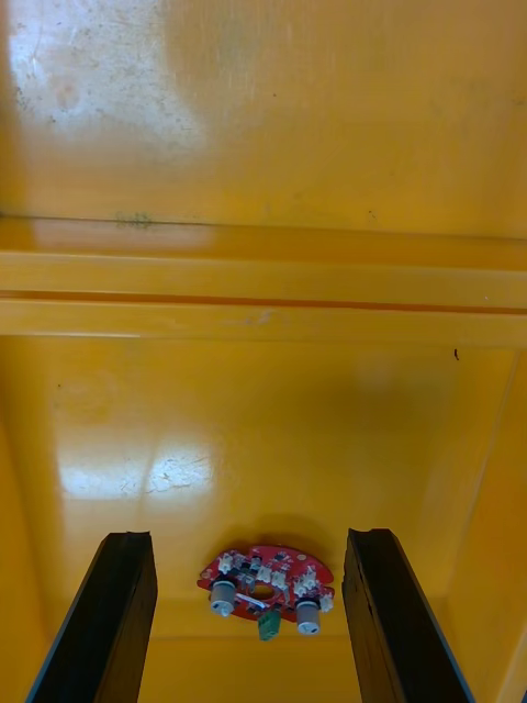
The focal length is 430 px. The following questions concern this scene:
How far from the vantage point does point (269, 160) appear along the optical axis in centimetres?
21.0

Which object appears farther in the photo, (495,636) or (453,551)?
(453,551)

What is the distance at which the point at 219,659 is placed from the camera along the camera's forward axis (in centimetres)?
32.7

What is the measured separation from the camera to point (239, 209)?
21.8 cm

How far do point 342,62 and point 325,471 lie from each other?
0.746 feet

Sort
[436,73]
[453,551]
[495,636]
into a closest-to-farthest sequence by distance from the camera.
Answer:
[436,73]
[495,636]
[453,551]

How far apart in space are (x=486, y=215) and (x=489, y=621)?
256mm

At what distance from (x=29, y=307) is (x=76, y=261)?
0.088 ft

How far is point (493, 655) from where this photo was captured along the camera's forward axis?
10.75 inches

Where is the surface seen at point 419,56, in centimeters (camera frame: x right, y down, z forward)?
(7.6, -13.0, 19.5)

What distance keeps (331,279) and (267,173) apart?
0.256ft

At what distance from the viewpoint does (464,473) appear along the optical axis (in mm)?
283

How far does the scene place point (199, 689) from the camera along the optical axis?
1.028ft

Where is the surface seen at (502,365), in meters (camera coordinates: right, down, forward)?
(0.148, 0.014, 0.254)

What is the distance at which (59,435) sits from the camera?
26.1 cm

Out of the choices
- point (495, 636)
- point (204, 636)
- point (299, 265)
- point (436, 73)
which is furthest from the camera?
point (204, 636)

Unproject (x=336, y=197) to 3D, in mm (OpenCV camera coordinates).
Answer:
(42, -72, 217)

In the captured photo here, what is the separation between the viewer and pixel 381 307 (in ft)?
0.561

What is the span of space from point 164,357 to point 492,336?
164mm

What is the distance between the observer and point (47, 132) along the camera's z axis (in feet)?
0.662

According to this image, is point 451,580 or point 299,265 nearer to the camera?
point 299,265

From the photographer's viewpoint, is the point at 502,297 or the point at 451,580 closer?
the point at 502,297

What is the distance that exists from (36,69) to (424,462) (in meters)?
0.302
